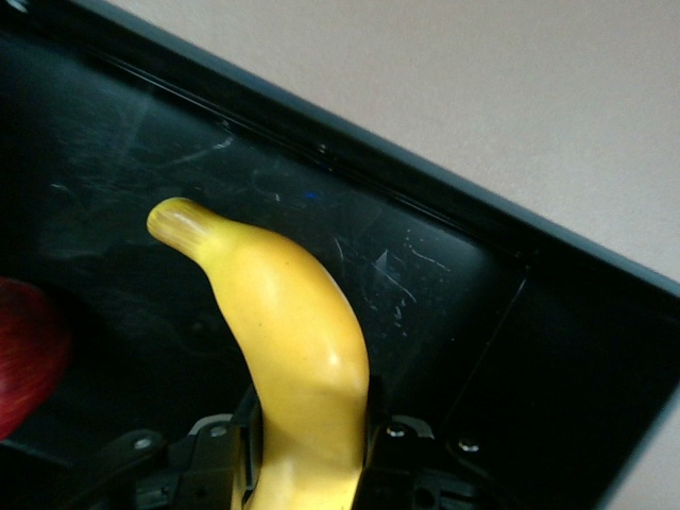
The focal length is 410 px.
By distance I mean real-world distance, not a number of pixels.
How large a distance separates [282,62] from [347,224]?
85mm

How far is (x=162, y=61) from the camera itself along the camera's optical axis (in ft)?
0.458

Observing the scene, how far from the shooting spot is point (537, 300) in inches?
8.19

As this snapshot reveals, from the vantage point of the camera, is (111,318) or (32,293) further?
(111,318)

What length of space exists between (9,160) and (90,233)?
5.1 cm

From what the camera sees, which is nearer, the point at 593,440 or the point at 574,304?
the point at 593,440

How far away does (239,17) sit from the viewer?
19.4 cm

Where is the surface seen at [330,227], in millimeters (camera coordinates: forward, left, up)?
(212, 6, 16)

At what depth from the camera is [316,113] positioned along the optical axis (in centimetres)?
11.7

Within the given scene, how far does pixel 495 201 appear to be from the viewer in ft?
0.404

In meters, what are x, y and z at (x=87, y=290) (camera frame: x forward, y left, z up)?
(0.214, 0.134, -0.016)

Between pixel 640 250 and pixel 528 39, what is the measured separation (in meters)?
0.126

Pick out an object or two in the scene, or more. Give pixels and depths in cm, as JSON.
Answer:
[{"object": "banana", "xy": [298, 351], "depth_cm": 12.5}]

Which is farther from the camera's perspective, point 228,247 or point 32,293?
point 32,293

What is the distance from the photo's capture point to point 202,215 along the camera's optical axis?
0.141 m

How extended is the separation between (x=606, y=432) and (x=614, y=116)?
15.2cm

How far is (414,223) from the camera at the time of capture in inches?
8.37

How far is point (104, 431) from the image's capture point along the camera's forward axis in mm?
228
